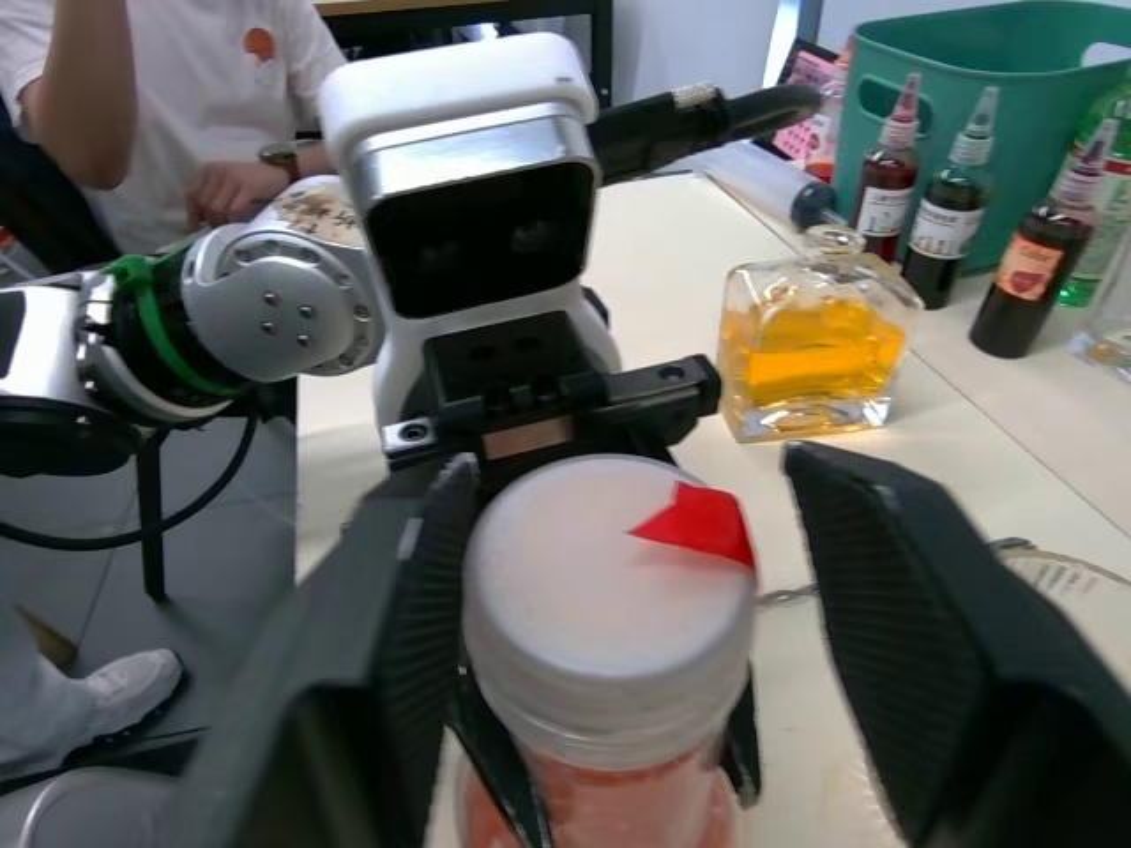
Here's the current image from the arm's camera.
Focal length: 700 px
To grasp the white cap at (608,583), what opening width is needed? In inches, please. Roughly 1.5 inches.
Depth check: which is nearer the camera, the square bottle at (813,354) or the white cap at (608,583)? Should be the white cap.
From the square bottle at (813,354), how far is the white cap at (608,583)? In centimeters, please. approx 31.3 centimeters
